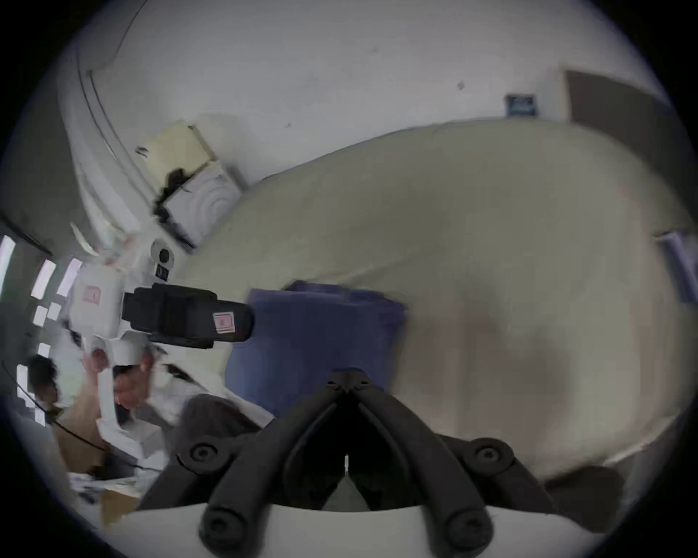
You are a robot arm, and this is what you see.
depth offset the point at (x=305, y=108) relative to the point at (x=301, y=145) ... -20.2 centimetres
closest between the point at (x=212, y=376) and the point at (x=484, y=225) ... the point at (x=484, y=225)
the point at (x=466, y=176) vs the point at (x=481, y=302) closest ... the point at (x=481, y=302)
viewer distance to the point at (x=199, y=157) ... 109.9 centimetres
